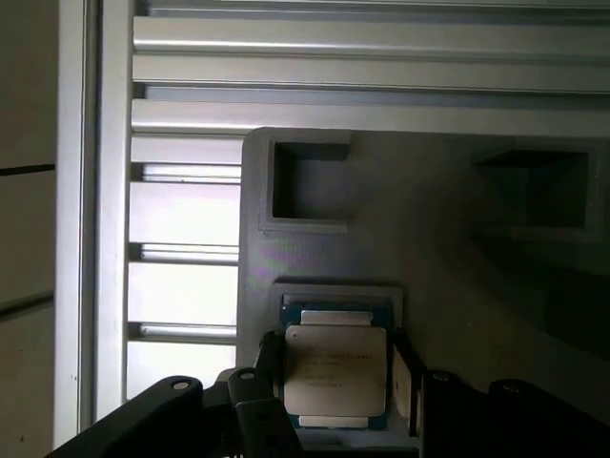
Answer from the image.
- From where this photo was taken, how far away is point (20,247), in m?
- roughly 1.013 metres
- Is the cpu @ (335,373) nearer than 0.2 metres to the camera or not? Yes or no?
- yes
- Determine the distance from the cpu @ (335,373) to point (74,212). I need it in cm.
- roughly 14.6 centimetres
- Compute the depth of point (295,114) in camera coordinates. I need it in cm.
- roughly 18.1 centimetres
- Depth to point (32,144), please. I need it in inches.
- roughly 39.2 inches
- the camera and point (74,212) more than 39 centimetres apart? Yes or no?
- no
